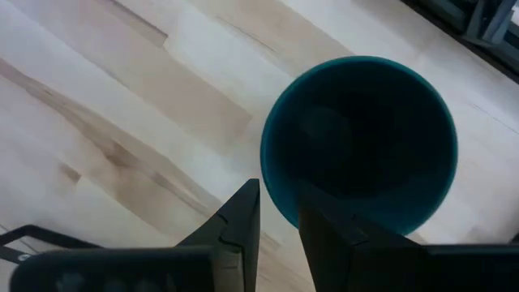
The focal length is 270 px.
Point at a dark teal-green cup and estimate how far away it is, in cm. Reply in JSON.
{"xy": [359, 136], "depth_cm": 20.2}
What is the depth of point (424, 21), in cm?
20.4
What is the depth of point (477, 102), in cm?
20.6
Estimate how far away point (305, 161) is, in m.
0.21
